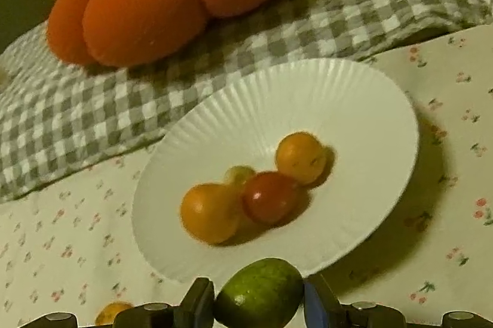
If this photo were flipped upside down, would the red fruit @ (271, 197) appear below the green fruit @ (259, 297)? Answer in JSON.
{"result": "yes"}
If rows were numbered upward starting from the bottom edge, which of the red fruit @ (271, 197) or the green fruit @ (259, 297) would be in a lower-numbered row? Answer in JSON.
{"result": "the green fruit"}
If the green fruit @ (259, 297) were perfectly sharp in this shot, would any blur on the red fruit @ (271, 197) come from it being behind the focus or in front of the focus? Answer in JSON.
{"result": "behind the focus"}
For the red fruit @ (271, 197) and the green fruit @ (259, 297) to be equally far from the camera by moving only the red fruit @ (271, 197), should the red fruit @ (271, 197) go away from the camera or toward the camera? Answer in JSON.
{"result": "toward the camera"}
